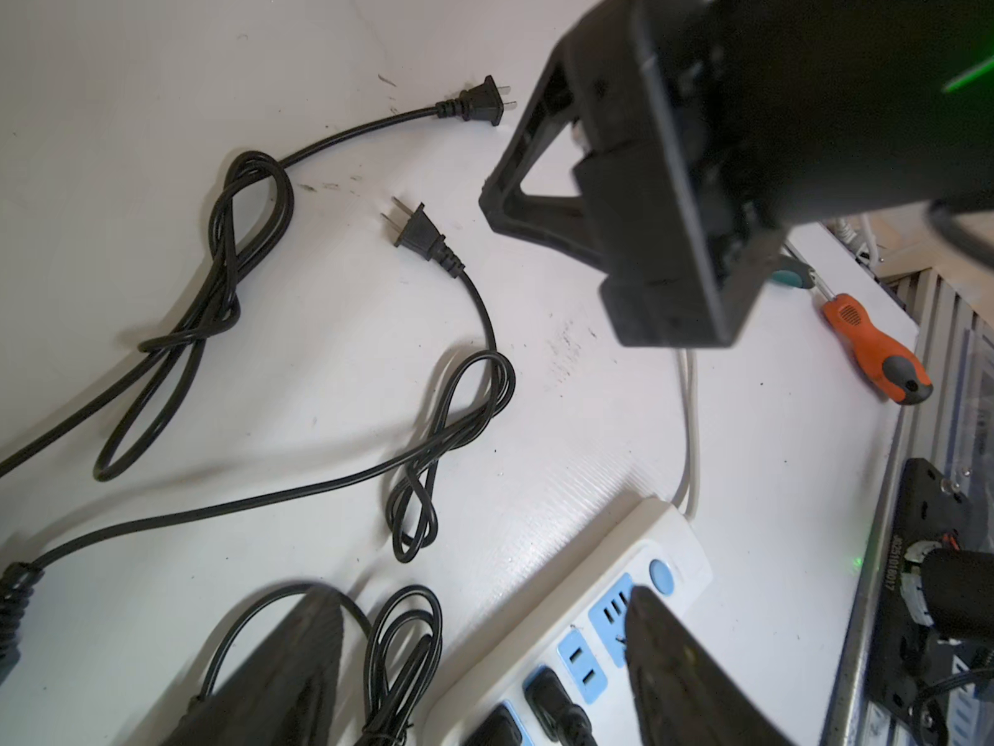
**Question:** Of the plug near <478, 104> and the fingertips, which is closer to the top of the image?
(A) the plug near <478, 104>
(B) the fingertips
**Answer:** A

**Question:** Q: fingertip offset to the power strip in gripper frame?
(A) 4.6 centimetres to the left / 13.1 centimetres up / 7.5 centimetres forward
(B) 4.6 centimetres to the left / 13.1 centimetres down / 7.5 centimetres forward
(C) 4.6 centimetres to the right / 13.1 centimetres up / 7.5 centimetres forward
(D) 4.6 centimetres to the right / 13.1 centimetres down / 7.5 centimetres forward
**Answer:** D

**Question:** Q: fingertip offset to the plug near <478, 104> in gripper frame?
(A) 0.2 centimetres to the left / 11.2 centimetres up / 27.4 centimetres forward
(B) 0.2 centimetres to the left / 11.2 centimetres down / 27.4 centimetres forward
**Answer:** A

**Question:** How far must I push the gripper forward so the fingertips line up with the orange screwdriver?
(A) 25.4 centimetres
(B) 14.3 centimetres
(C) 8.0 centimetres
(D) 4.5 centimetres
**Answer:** A

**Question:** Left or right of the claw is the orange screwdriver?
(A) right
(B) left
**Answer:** A

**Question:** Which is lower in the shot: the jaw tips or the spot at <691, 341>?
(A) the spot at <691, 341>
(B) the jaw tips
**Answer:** B

